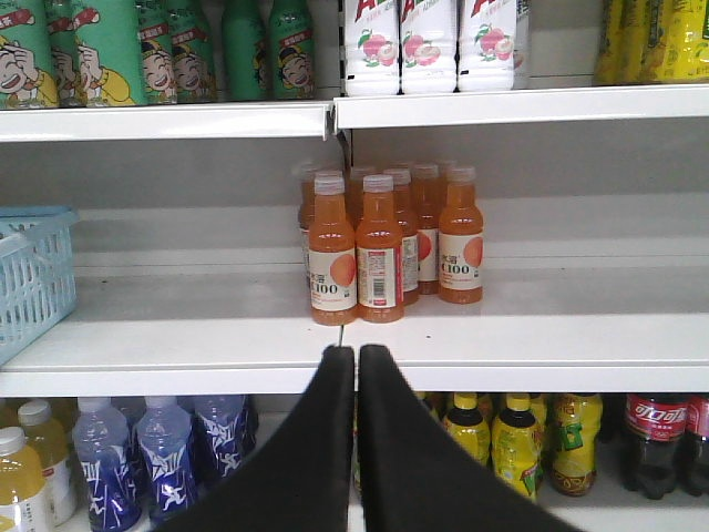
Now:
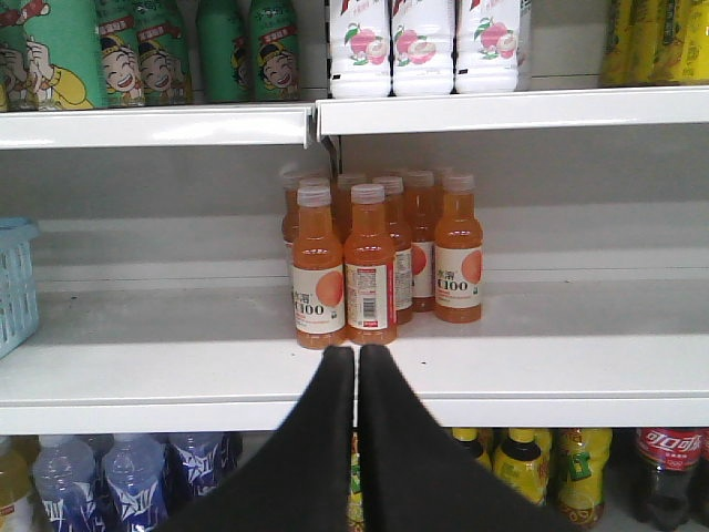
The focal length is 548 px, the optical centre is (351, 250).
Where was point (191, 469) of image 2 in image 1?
[214, 437]
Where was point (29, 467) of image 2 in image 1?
[67, 434]
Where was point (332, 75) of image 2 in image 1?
[347, 76]
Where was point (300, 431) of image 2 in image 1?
on the gripper
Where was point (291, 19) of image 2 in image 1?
[308, 24]
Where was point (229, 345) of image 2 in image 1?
[251, 322]
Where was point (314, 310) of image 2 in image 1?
[328, 290]
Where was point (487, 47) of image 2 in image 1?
[486, 50]
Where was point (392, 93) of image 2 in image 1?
[401, 92]
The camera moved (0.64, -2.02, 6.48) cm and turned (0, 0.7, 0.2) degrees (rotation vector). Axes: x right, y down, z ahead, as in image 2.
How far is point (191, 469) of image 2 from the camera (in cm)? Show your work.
Same point in image 1: (214, 437)
Lens distortion: small
Corrected for the turn = (214, 437) rotated by (0, -0.7, -0.2) degrees = (208, 438)
Shift in y = 438 - 469 = -31 px
Pixels from centre = 438 - 250 = 188 px
Depth = (focal length × move down - pixels from centre × move ahead) / shift = (548 × (-2.02) - 188 × 6.48) / (-31) = (-1106.96 - 1218.24) / (-31) = -2325.2 / (-31) = 75.0 cm
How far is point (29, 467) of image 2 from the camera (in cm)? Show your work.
Same point in image 1: (67, 434)
Lens distortion: small
Corrected for the turn = (67, 434) rotated by (0, -0.7, -0.2) degrees = (59, 436)
Shift in y = 436 - 467 = -31 px
Pixels from centre = 436 - 250 = 186 px
Depth = (focal length × move down - pixels from centre × move ahead) / shift = (548 × (-2.02) - 186 × 6.48) / (-31) = (-1106.96 - 1205.28) / (-31) = -2312.24 / (-31) = 74.6 cm
